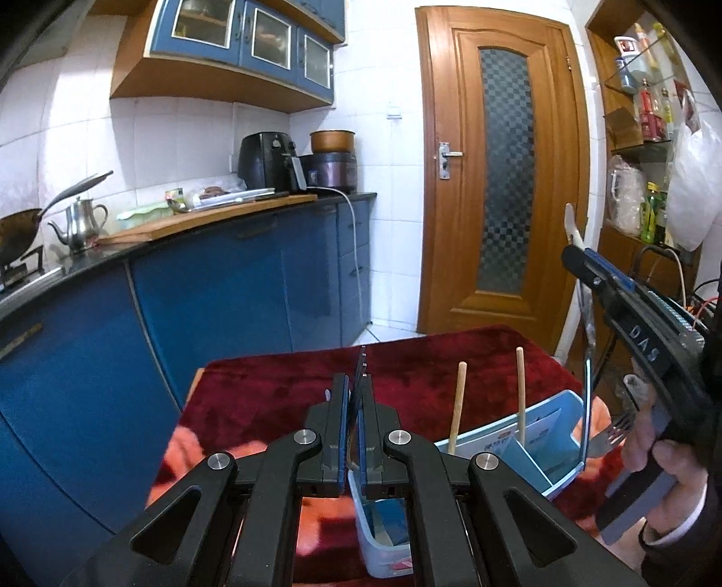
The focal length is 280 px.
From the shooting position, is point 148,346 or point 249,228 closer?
point 148,346

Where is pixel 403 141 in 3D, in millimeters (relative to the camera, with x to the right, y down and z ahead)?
(244, -849, 1216)

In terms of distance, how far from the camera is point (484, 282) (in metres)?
1.314

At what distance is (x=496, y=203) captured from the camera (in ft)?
3.706

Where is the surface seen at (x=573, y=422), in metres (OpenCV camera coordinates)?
(0.187, 0.097, 0.170)

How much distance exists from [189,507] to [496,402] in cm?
35.2

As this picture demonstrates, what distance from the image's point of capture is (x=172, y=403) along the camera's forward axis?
51.6cm

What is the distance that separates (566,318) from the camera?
121.2 centimetres

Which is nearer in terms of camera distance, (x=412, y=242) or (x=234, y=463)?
(x=234, y=463)

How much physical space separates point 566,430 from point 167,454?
0.405 meters

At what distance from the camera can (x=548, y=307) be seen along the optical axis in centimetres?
122.7

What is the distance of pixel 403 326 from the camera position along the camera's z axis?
1668 millimetres

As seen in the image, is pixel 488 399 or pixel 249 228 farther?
pixel 249 228

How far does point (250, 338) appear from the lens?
2.465 ft

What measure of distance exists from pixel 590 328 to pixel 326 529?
0.850 feet

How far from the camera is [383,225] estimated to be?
4.780ft

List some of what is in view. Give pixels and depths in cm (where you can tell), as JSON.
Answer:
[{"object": "light blue plastic caddy", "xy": [560, 456], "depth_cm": 17.7}, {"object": "wooden door", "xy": [501, 172], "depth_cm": 105.8}, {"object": "red cloth", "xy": [280, 393], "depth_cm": 34.1}, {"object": "fork", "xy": [363, 361]}, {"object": "counter", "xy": [226, 212], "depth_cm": 54.4}]

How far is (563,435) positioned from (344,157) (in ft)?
4.330
